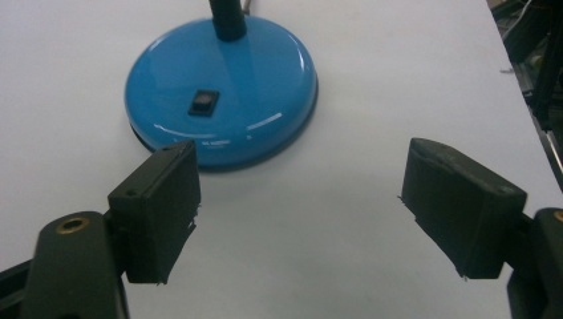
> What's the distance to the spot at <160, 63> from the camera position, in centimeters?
20.7 centimeters from the camera.
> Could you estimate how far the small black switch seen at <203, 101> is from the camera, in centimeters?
The camera is 18.2 centimeters from the small black switch seen at <203, 101>.
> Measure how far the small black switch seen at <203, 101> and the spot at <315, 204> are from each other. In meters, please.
0.094 meters or so.
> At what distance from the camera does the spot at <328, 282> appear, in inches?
It's 5.9 inches away.
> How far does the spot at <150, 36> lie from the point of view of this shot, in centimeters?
Maybe 25.9 centimeters.
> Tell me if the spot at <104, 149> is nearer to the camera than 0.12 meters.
No
